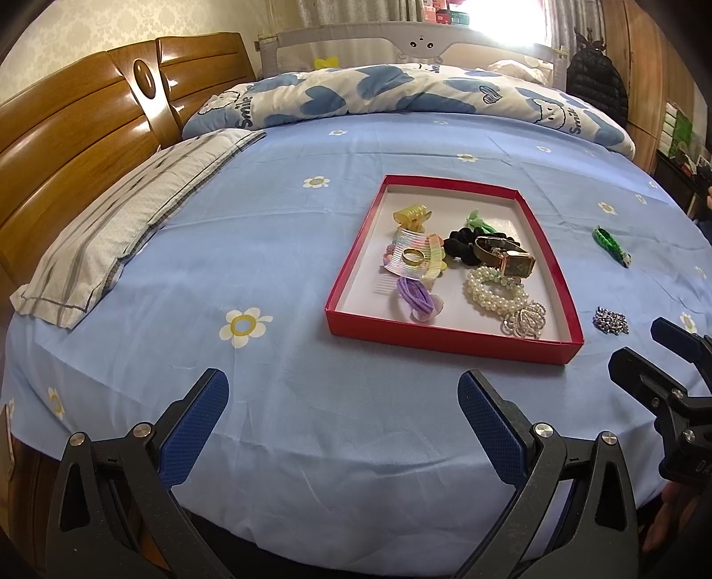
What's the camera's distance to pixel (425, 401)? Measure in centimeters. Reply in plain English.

Along the camera's viewing axis, pixel (425, 401) is 17 cm out.

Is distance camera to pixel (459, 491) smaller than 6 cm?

no

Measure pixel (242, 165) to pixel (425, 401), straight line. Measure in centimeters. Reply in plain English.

The vector from pixel (242, 165) to pixel (425, 401) has a length of 61 cm.

